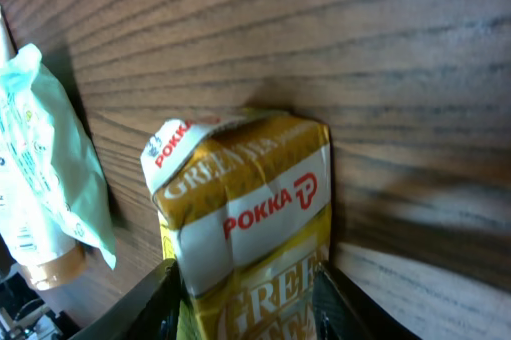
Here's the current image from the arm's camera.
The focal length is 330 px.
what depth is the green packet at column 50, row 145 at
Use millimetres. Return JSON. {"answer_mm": 178}
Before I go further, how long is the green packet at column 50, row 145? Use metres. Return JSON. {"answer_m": 0.137}
